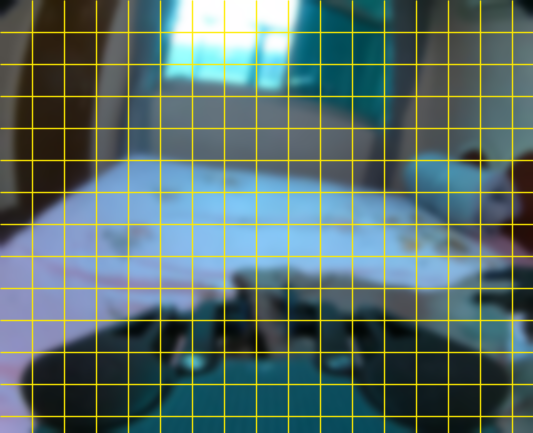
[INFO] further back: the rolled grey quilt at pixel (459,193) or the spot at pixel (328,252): the rolled grey quilt at pixel (459,193)
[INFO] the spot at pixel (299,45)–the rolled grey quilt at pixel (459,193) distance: 143 centimeters
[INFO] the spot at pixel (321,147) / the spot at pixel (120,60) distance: 149 centimeters
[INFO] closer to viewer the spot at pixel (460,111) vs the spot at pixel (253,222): the spot at pixel (253,222)
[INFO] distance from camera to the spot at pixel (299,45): 143 centimeters
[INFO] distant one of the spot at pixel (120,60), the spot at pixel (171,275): the spot at pixel (120,60)
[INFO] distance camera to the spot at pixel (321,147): 162 centimeters
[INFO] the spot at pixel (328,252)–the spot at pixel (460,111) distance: 180 centimeters
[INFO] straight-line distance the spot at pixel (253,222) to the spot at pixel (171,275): 26 centimeters
